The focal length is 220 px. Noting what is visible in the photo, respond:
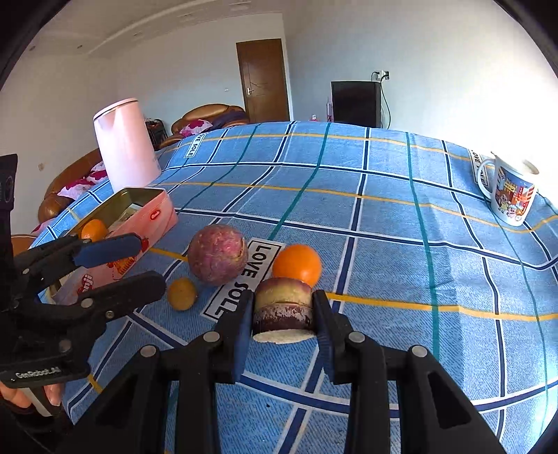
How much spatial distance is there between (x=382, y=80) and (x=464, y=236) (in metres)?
1.65

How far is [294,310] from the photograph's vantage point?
9.8 centimetres

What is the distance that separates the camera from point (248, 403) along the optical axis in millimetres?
100

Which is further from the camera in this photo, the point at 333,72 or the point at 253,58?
the point at 253,58

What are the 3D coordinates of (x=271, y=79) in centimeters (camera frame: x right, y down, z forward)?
(-20.3, -319.8, 337.5)

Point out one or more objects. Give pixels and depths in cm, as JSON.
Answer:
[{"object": "purple-and-tan cut fruit chunk", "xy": [283, 308], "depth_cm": 9.8}, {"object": "blue-checked table", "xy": [383, 217], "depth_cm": 22.3}]

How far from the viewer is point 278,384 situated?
0.357ft

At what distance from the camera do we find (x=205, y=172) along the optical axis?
38.7 cm

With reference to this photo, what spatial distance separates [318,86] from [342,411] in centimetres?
318.5

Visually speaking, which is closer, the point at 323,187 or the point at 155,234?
the point at 155,234

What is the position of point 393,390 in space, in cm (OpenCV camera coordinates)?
(6.5, 8.7, 9.0)

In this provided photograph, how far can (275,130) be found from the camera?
0.40 metres

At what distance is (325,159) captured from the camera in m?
0.34

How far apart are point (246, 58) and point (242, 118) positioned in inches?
59.74

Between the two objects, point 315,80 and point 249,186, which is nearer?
point 249,186

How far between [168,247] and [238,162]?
0.762 ft

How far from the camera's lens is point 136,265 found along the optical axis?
0.20m

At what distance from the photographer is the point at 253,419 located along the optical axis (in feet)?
0.30
